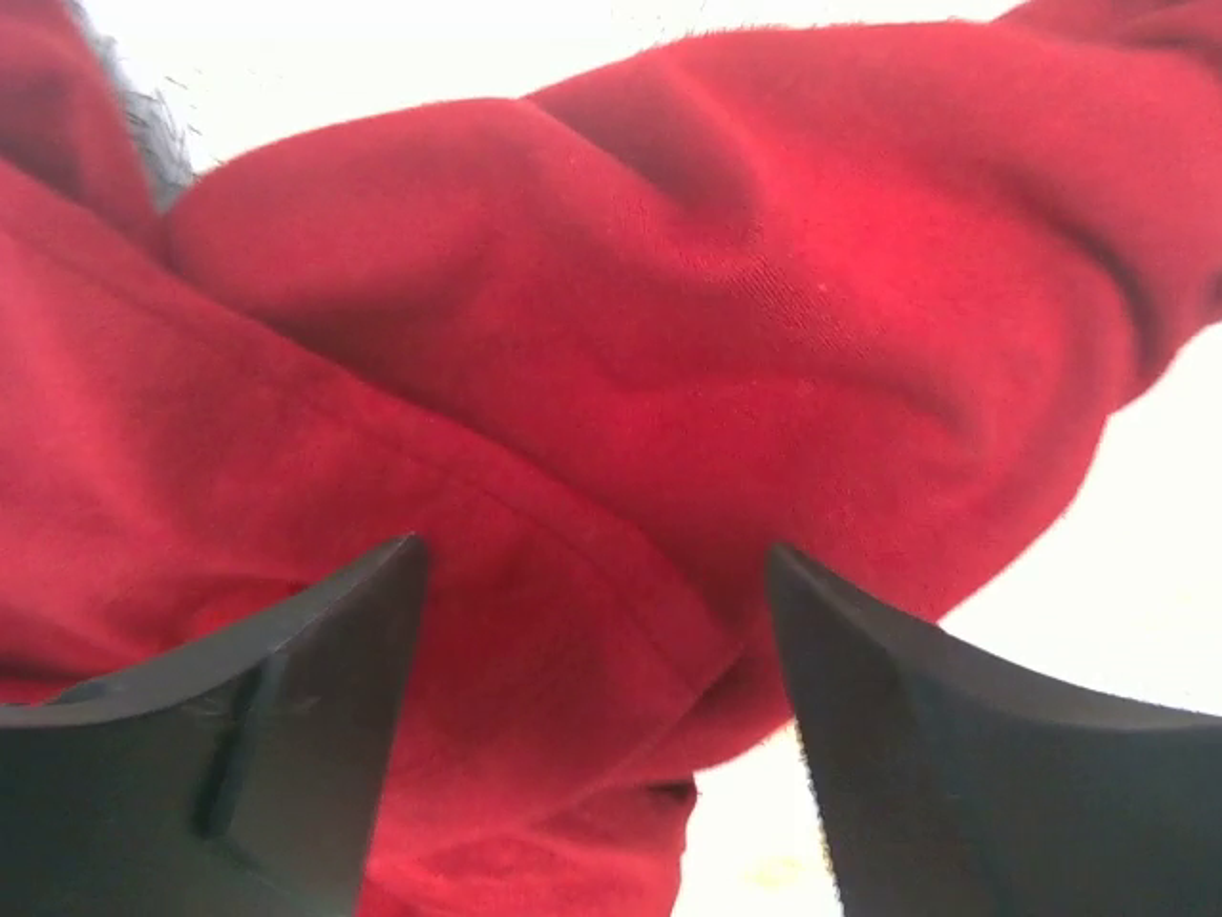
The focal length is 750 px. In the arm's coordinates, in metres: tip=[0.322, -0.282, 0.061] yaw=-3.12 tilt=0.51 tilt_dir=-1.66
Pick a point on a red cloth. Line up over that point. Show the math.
Red cloth: pixel (829, 291)
Going straight down, the gripper lands at: (589, 556)
Gap right in the image ≈ 0.043 m
Gap up in the image ≈ 0.052 m
Image right, in the arm's axes = (cos(yaw), sin(yaw)) = (cos(-3.12), sin(-3.12)) = (-1.000, -0.022)
Image up, in the arm's axes = (-sin(yaw), cos(yaw)) = (0.022, -1.000)
Move = gap right · image right + gap up · image up = 0.043 · (-1.000, -0.022) + 0.052 · (0.022, -1.000) = (-0.042, -0.053) m
New position = tip + move = (0.322, -0.282) + (-0.042, -0.053) = (0.280, -0.335) m
Distance to move = √((-0.042)² + (-0.053)²) = 0.068 m
Lined up before the move (within 0.02 m)? 0.068 ≥ 0.02, so no
